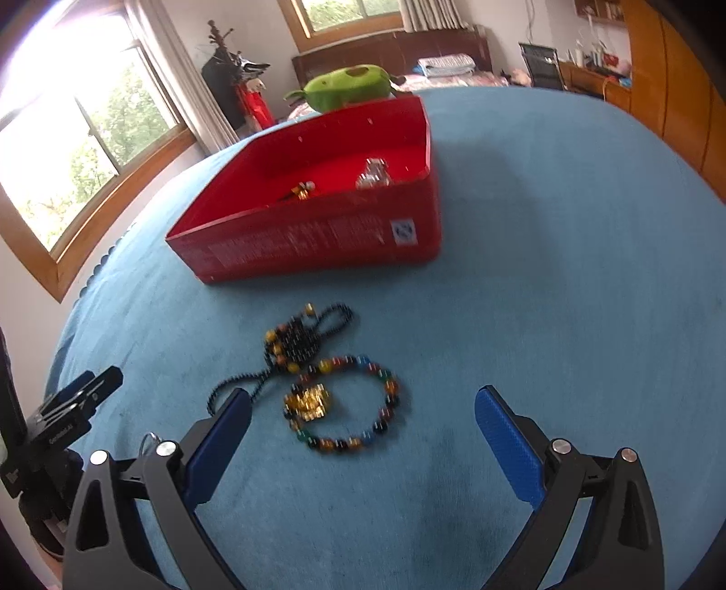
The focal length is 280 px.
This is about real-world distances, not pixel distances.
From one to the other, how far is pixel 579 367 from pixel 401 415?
0.357 ft

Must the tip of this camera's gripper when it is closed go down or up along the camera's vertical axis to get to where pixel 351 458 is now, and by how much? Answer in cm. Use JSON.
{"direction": "down", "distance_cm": 4.4}

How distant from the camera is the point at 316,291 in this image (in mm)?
211

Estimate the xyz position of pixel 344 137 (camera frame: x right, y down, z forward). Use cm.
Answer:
(-2.4, -23.4, 32.6)

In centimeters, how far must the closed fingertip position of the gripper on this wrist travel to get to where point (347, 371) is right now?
3.9

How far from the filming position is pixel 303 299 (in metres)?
0.209

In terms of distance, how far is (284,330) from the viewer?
0.593 feet

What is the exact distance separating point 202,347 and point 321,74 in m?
2.853

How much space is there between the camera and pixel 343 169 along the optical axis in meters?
0.320

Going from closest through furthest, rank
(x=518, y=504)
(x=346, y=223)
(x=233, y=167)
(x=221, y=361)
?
(x=518, y=504) < (x=346, y=223) < (x=221, y=361) < (x=233, y=167)

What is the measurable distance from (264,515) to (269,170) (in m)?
0.423

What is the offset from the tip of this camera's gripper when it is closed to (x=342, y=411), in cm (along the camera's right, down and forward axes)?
(-1.3, 2.2, 2.5)

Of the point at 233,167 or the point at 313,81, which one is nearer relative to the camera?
the point at 233,167

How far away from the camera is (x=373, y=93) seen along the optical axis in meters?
0.429

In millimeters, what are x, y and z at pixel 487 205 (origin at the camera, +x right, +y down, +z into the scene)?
(109, -91, 214)

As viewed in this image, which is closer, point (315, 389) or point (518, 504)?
point (518, 504)

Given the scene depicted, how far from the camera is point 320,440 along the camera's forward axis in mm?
142

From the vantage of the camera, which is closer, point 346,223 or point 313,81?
point 346,223

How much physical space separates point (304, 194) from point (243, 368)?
0.210m

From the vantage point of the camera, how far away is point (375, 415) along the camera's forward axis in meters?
0.148

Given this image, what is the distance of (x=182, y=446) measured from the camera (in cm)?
6.5

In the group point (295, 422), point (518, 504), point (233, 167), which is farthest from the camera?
point (233, 167)

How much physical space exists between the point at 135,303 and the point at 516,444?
0.447 metres

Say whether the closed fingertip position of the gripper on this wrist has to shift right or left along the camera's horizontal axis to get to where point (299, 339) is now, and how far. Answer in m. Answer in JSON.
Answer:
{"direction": "left", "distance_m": 0.042}

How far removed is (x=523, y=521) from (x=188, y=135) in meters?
2.348

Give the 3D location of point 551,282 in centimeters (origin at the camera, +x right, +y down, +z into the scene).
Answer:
(12.9, -1.9, 15.8)

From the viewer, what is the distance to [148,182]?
47.70 inches
